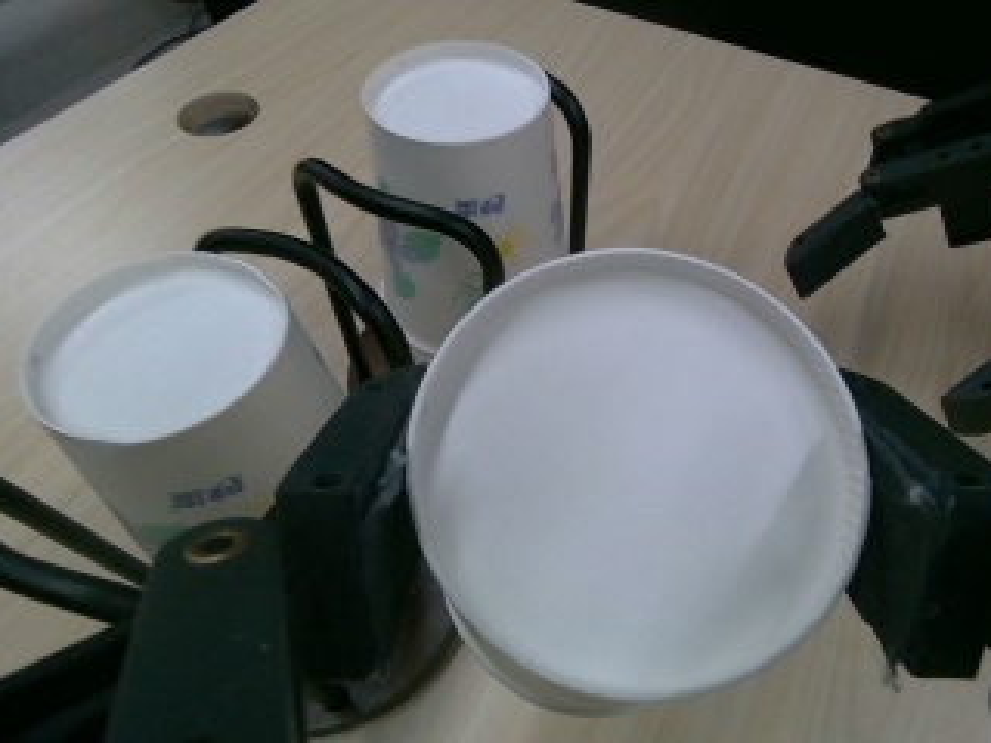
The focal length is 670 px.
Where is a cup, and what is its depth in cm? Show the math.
Pixel: (184, 394)
Opposite edges: (84, 473), (287, 305)
Size in pixels = sqrt((287 - 84)^2 + (473 - 305)^2) = 264 px
Physical size ≈ 5.2 cm
Depth = focal length * physical size / size in pixels = 670 * 5.2 / 264 = 13.2 cm
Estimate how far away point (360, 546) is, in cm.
7.0
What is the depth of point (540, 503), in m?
0.080
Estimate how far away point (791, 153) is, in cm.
41.4
